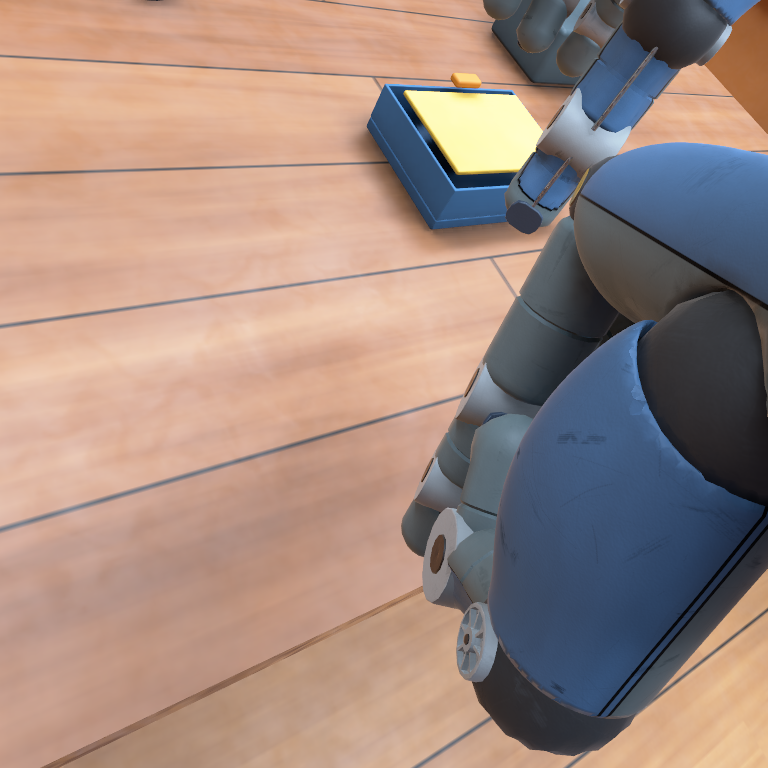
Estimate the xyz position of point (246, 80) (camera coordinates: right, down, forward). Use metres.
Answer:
(-0.122, -0.270, 0.600)

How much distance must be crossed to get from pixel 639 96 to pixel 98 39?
46.6 cm

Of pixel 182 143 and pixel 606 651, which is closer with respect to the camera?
pixel 606 651

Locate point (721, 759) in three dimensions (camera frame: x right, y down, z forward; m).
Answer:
(0.650, 0.723, 1.298)

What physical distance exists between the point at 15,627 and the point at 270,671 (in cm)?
82.2

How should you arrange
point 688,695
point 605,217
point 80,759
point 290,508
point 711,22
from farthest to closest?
point 688,695 > point 80,759 > point 290,508 > point 711,22 > point 605,217

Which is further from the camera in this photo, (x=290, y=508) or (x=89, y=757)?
(x=89, y=757)

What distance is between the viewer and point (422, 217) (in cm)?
59.5

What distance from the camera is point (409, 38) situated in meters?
0.757

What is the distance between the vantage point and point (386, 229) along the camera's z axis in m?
0.567

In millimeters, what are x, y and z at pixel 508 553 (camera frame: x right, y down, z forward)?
(25, 34, 135)

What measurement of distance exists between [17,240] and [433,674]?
3.276ft

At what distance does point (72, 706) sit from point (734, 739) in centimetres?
143.6

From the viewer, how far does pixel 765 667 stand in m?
1.462

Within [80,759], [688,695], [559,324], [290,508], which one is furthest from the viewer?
[688,695]

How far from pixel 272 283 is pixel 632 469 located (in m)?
0.403

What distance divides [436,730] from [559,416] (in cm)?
114.3

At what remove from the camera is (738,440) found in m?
0.102

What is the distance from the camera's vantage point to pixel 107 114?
0.511 meters

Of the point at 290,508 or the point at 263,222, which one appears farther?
the point at 263,222

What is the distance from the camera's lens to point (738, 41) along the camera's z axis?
213.1cm

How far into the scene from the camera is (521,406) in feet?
0.712

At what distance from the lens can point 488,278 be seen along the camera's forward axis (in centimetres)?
58.6
